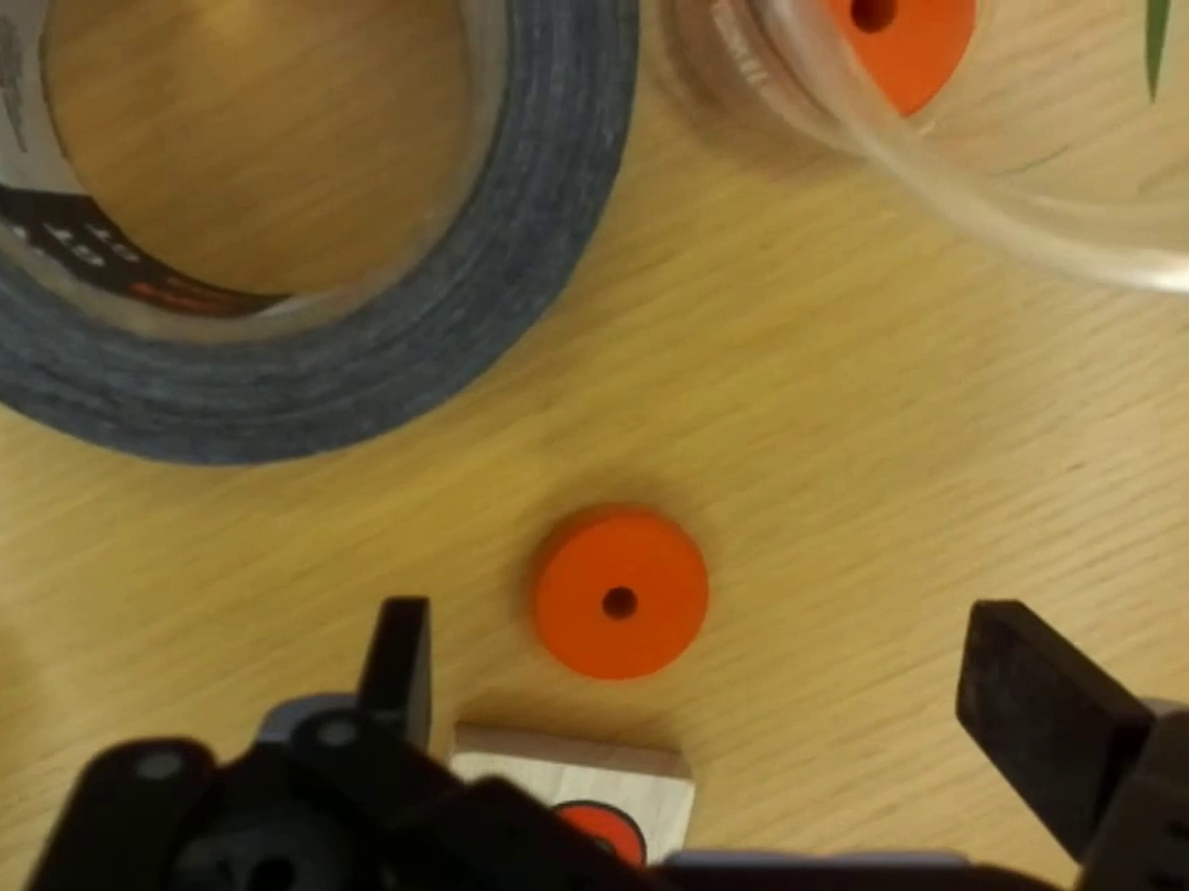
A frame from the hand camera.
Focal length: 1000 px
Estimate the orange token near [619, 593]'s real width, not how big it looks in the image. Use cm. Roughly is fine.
4
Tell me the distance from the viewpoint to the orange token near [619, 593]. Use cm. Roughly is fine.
21
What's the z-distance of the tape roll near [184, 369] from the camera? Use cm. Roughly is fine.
15
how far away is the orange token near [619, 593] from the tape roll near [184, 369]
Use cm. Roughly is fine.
10
